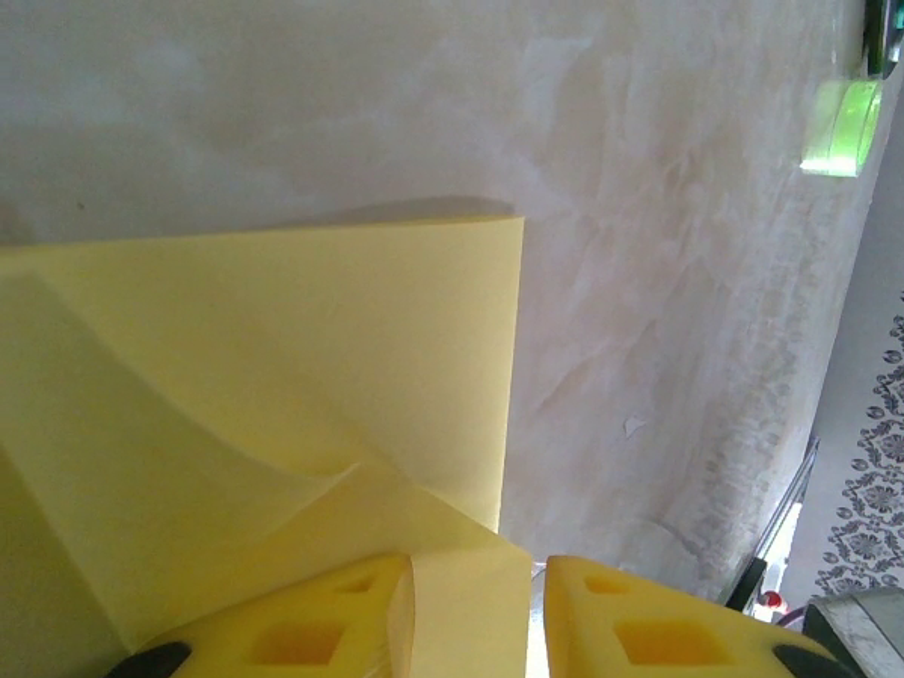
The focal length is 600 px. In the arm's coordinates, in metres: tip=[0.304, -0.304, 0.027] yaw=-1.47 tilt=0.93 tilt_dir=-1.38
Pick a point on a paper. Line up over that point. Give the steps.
Paper: pixel (227, 406)
Spot straight below the gripper: (435, 561)
Gap right in the picture ≈ -0.029 m
Gap up in the picture ≈ 0.038 m
Picture right, in the arm's axes = (cos(yaw), sin(yaw)) = (cos(-1.47), sin(-1.47)) = (0.101, -0.995)
Picture up, in the arm's axes = (-sin(yaw), cos(yaw)) = (0.995, 0.101)
Move = gap right × picture right + gap up × picture up = -0.029 × (0.101, -0.995) + 0.038 × (0.995, 0.101) = (0.035, 0.033) m
Goal = tip + move = (0.304, -0.304) + (0.035, 0.033) = (0.339, -0.271) m
Distance to move = √(0.035² + 0.033²) = 0.048 m
Already lined up (within 0.02 m)? 0.048 ≥ 0.02, so no
